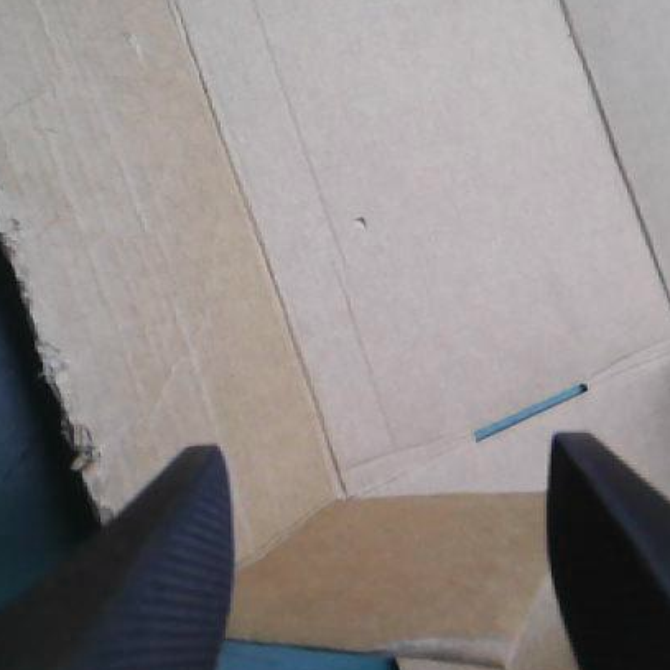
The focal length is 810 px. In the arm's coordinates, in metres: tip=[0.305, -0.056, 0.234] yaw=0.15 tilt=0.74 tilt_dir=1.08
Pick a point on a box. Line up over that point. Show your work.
Box: pixel (402, 176)
Going straight down, the gripper lands at: (144, 485)
Offset right in the picture: about 0.096 m
Offset up in the picture: about 0.116 m
Picture right, in the arm's axes = (cos(yaw), sin(yaw)) = (cos(0.15), sin(0.15)) = (0.989, 0.149)
Picture up, in the arm's axes = (-sin(yaw), cos(yaw)) = (-0.149, 0.989)
Move = offset right * picture right + offset up * picture up = 0.096 * (0.989, 0.149) + 0.116 * (-0.149, 0.989) = (0.078, 0.129) m
Goal = tip + move = (0.305, -0.056) + (0.078, 0.129) = (0.383, 0.073) m
Distance to move = sqrt(0.078^2 + 0.129^2) = 0.151 m
Lined up already (within 0.02 m)? 0.151 >= 0.02, so no
